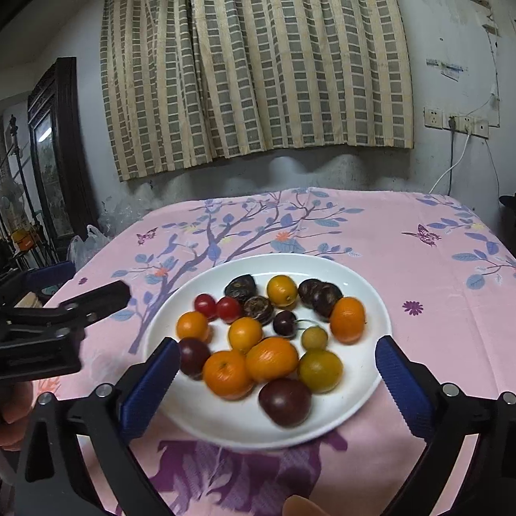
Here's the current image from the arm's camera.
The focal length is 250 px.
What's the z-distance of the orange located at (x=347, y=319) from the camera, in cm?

21.8 centimetres

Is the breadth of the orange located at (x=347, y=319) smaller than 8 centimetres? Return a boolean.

true

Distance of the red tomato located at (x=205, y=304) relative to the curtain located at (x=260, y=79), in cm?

93.7 centimetres

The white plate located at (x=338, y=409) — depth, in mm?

165 millimetres

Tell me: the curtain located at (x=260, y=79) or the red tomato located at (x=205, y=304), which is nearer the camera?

the red tomato

